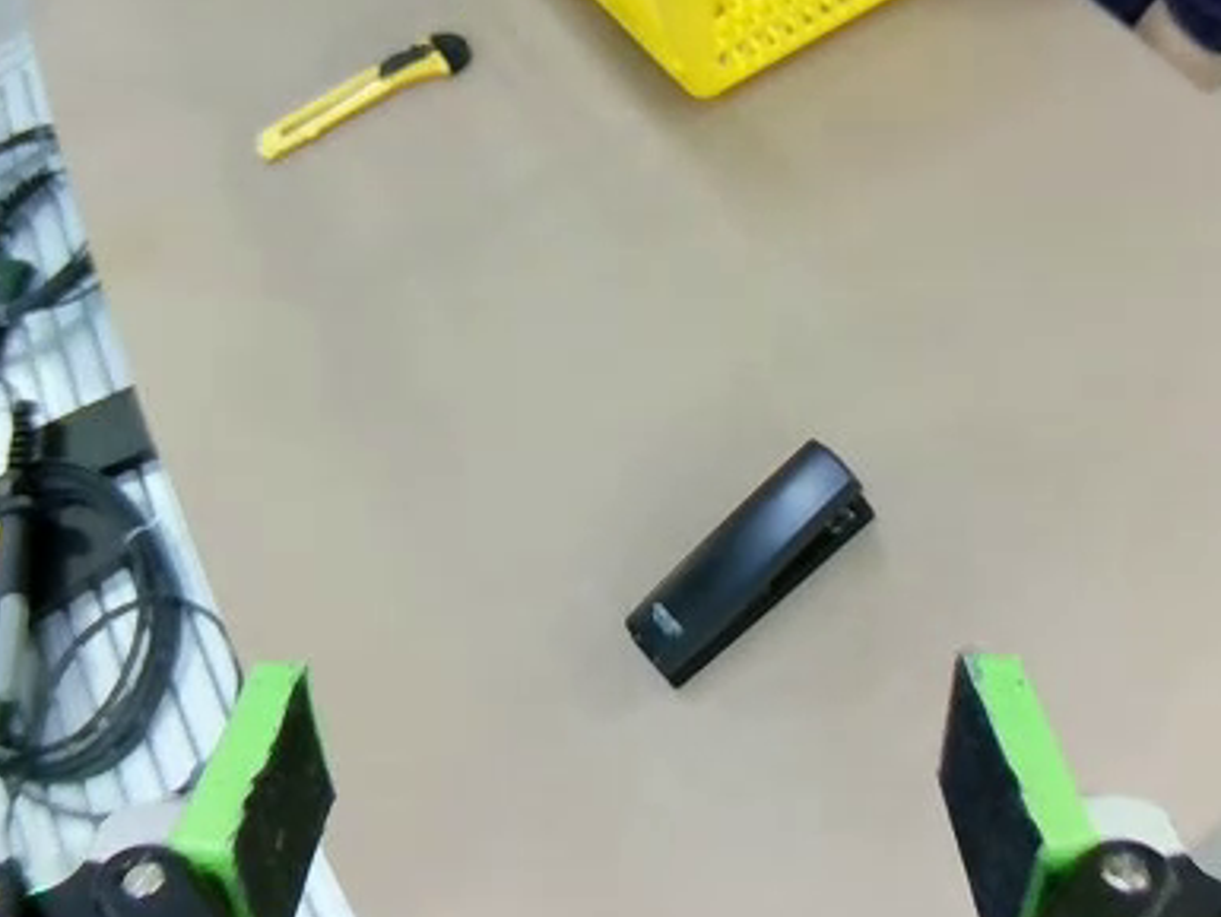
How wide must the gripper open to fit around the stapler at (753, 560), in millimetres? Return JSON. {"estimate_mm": 40}
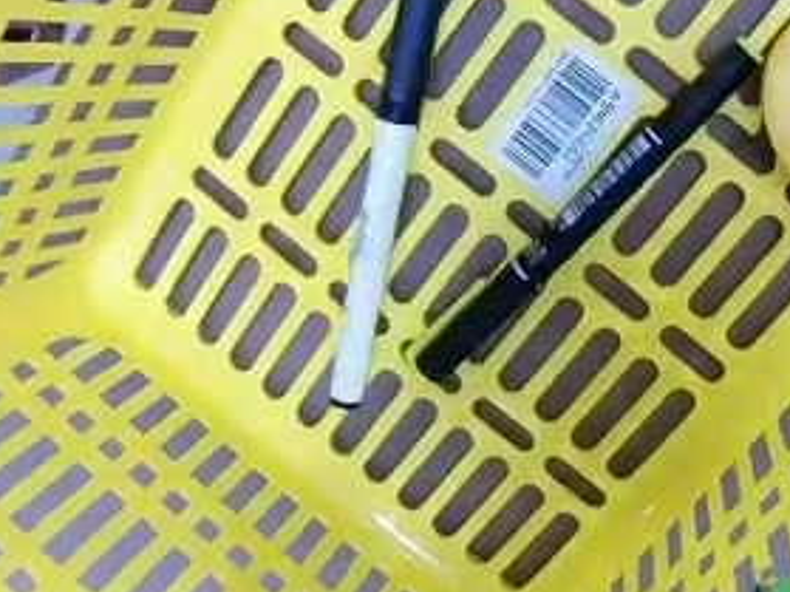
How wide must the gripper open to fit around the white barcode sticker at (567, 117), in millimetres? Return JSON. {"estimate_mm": 26}
